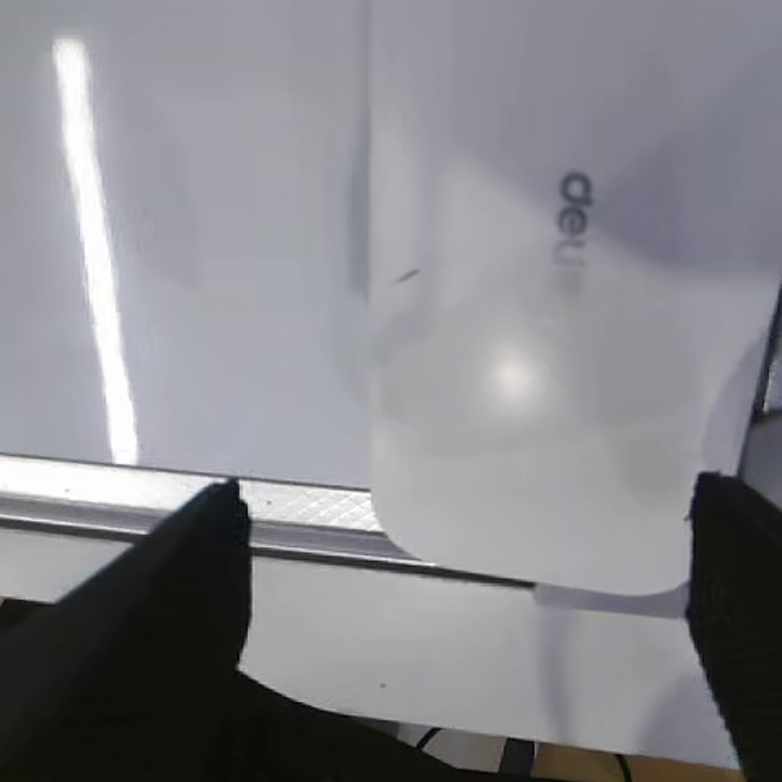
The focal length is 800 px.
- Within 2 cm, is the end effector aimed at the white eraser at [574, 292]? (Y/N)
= N.
